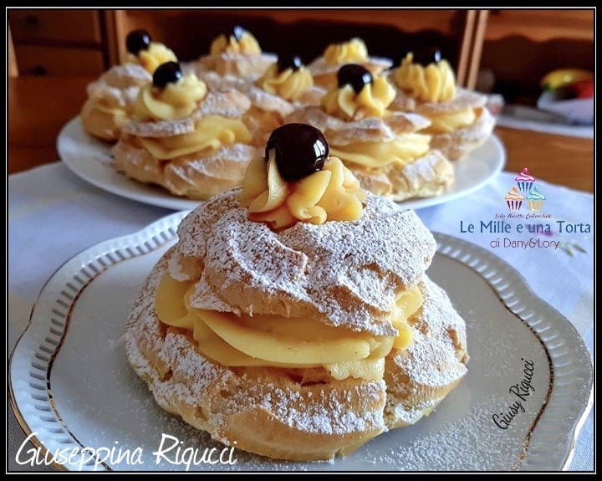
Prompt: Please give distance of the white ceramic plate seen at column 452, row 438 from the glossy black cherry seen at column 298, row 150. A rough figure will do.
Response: 91 mm

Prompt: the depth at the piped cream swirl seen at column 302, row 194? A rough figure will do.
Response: 254 mm

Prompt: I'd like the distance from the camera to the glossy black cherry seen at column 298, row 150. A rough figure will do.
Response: 253 mm

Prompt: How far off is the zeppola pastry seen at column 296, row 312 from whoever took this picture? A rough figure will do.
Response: 241 mm

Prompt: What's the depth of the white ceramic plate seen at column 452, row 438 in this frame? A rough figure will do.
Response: 247 mm

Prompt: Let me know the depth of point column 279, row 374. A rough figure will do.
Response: 246 mm

